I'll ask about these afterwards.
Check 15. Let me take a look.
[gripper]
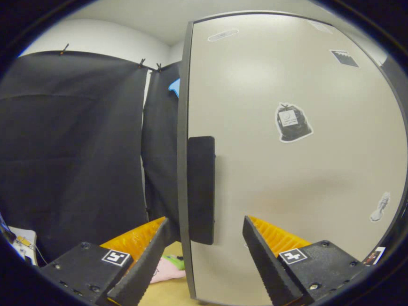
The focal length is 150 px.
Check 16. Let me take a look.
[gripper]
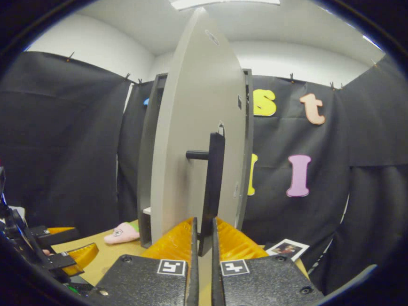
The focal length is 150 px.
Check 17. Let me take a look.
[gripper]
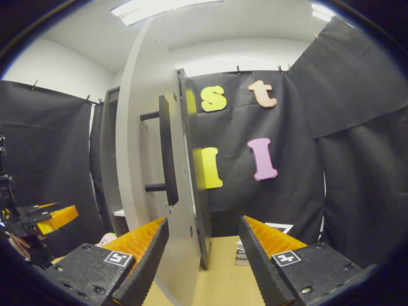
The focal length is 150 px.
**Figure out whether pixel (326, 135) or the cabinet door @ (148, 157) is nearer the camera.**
The cabinet door @ (148, 157)

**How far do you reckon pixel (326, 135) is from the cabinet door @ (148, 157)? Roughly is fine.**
Roughly 950 millimetres

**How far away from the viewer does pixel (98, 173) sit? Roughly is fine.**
Roughly 892 millimetres

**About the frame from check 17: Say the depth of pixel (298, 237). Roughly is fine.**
Roughly 711 millimetres

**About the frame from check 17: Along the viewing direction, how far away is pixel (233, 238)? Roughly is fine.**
Roughly 745 millimetres

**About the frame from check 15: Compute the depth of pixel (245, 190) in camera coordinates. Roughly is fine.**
Roughly 162 millimetres

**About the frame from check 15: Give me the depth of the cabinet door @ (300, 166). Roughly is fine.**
Roughly 135 millimetres

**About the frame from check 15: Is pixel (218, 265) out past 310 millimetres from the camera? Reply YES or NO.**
NO

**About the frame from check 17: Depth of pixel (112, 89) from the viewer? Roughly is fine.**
Roughly 548 millimetres

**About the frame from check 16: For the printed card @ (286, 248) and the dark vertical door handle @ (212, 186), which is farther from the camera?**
The printed card

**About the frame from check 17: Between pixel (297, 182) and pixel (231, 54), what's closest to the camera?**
Pixel (297, 182)

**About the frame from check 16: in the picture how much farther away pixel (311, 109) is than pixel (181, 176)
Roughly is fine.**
Roughly 653 millimetres

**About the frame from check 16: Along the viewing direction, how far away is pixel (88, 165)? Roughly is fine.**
Roughly 747 millimetres

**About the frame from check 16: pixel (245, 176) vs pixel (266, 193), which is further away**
Pixel (266, 193)

